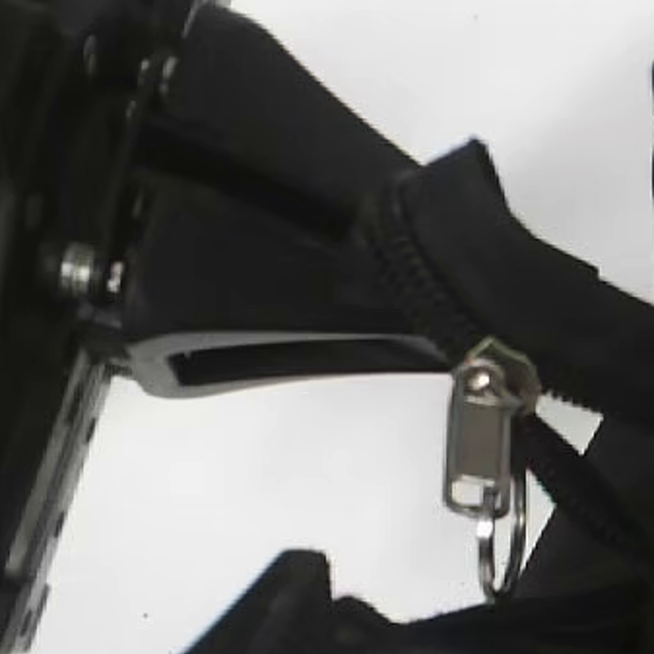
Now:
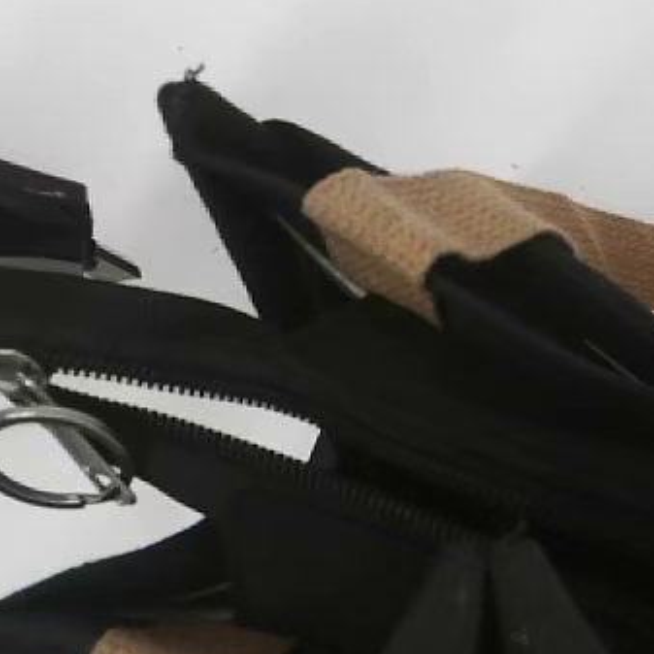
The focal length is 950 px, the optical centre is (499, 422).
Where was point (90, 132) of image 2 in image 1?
[381, 94]
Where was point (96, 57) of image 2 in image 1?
[396, 16]
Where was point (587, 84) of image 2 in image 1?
out of view
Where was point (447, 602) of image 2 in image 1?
on the gripper
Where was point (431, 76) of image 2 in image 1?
out of view
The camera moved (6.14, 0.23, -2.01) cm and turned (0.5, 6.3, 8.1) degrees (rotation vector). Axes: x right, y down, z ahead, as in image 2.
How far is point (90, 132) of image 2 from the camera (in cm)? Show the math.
In image 1: (381, 94)
Lens distortion: small
Without the rotation = (381, 94) rotated by (-0.5, -6.3, -8.1) degrees = (228, 124)
Disparity in x = 228 − 90 = 138 px
Pixels from centre = 228 − 499 = -271 px
Depth = (focal length × move right − pixels from centre × move ahead) ÷ disparity = (950 × 6.14 − (-271) × (-2.01)) ÷ 138 = (5833 − 544.71) ÷ 138 = 5288.29 ÷ 138 = 38.3 cm
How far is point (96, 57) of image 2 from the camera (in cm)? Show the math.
In image 1: (396, 16)
Lens distortion: small
Without the rotation = (396, 16) rotated by (-0.5, -6.3, -8.1) degrees = (232, 43)
Disparity in x = 232 − 96 = 136 px
Pixels from centre = 232 − 499 = -267 px
Depth = (focal length × move right − pixels from centre × move ahead) ÷ disparity = (950 × 6.14 − (-267) × (-2.01)) ÷ 136 = (5833 − 536.67) ÷ 136 = 5296.33 ÷ 136 = 38.9 cm
